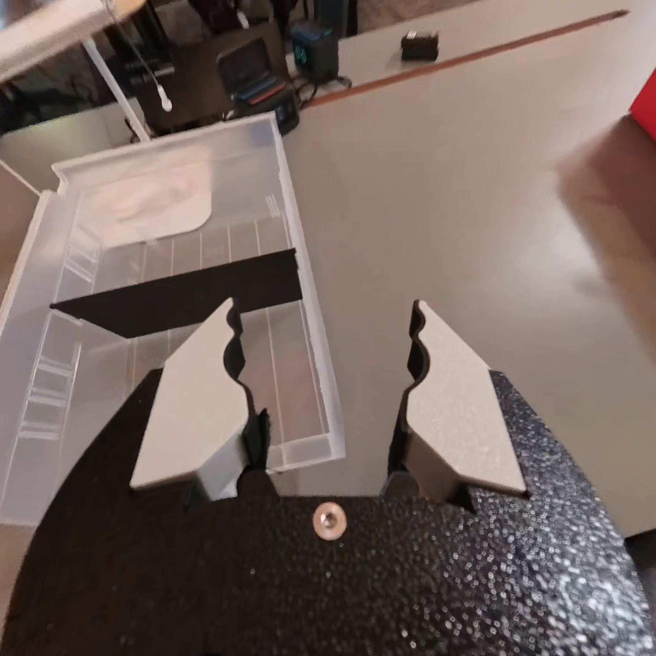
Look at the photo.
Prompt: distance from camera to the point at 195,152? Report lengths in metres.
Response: 0.271 m

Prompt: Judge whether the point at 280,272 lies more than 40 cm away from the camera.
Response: no

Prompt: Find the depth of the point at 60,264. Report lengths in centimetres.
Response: 23.4 cm

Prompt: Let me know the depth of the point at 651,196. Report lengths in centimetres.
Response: 29.7 cm

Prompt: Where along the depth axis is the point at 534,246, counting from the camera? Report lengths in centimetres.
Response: 28.7 cm

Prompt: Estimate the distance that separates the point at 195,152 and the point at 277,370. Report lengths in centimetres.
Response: 22.6 cm

